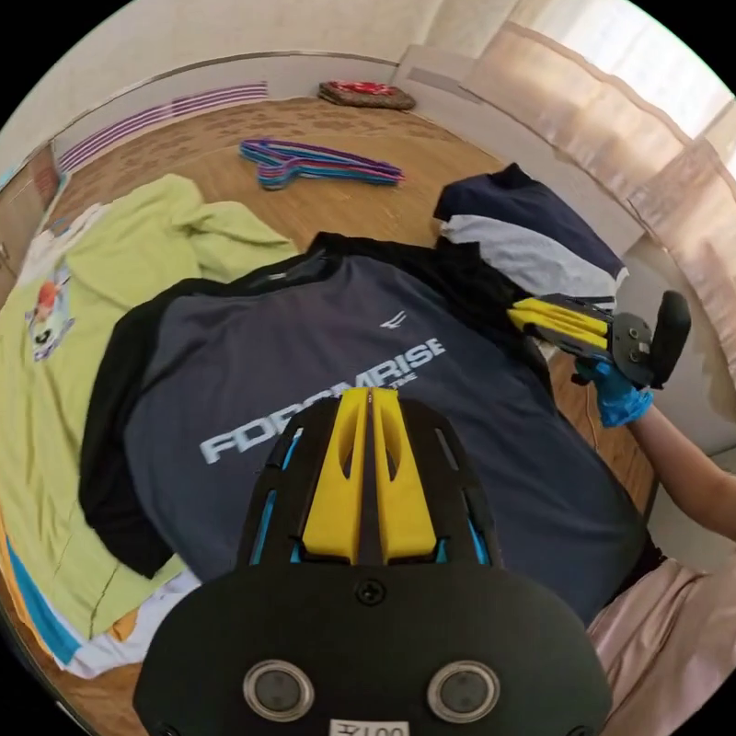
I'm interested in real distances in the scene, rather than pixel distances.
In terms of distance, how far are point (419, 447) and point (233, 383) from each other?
21.2 cm

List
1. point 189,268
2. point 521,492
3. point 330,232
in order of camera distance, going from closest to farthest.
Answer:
point 521,492, point 189,268, point 330,232

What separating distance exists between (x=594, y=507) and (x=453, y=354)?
0.29 meters

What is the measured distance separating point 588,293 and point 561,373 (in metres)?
1.04

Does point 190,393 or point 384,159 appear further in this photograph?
point 384,159

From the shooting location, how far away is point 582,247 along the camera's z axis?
32.3 centimetres

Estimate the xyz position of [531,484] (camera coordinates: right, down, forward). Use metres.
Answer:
(0.194, 0.135, 0.250)

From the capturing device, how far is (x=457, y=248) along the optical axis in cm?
40.0

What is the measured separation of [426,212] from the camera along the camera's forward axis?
1.738 feet

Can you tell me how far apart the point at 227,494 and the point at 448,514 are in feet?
0.62

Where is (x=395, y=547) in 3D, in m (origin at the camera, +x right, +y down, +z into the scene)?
(0.007, 0.046, 0.057)

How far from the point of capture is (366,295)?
344mm

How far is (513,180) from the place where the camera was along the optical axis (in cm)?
41.4

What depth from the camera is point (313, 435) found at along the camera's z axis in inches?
3.60

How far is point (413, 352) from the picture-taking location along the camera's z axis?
312 mm

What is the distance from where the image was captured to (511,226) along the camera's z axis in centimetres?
35.1

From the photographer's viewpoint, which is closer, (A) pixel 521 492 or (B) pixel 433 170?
(A) pixel 521 492

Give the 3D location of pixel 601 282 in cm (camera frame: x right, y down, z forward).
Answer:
(38.2, -15.3, 31.3)

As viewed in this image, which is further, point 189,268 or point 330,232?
point 330,232

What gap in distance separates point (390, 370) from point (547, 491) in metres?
0.24

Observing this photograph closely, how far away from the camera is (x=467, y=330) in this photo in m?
0.35

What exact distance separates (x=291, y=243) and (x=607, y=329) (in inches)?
16.81

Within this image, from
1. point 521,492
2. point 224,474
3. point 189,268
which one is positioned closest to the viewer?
point 224,474
